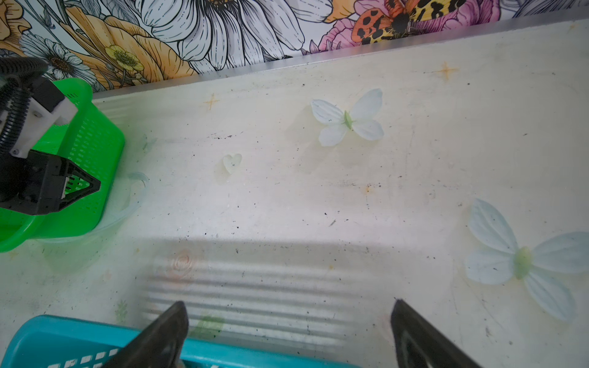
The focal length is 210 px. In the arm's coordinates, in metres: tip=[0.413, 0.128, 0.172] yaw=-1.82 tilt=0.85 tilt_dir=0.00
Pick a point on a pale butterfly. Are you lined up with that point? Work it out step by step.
Pale butterfly: pixel (356, 120)
Going straight down, the gripper lands at: (323, 288)
Offset right in the image: about 0.060 m
Offset up in the image: about 0.209 m
Image right, in the arm's axes = (cos(yaw), sin(yaw)) = (cos(-1.82), sin(-1.82)) = (-0.247, -0.969)
Image up, in the arm's axes = (-sin(yaw), cos(yaw)) = (0.969, -0.247)
Move = offset right * image right + offset up * image up = 0.060 * (-0.247, -0.969) + 0.209 * (0.969, -0.247) = (0.188, -0.110) m
Target = tip + move = (0.413, 0.128) + (0.188, -0.110) = (0.601, 0.018) m
Distance to move = sqrt(0.188^2 + (-0.110)^2) = 0.218 m
Lined up (within 0.02 m)? 0.218 >= 0.02, so no
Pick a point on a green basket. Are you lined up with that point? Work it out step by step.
Green basket: pixel (89, 141)
Going straight down, the gripper lands at: (323, 288)
Offset right in the image: about -0.362 m
Offset up in the image: about 0.209 m
Image right, in the arm's axes = (cos(yaw), sin(yaw)) = (cos(-1.82), sin(-1.82)) = (-0.247, -0.969)
Image up, in the arm's axes = (-sin(yaw), cos(yaw)) = (0.969, -0.247)
Move = offset right * image right + offset up * image up = -0.362 * (-0.247, -0.969) + 0.209 * (0.969, -0.247) = (0.292, 0.299) m
Target = tip + move = (0.413, 0.128) + (0.292, 0.299) = (0.705, 0.427) m
Distance to move = sqrt(0.292^2 + 0.299^2) = 0.418 m
Lined up (within 0.02 m)? 0.418 >= 0.02, so no
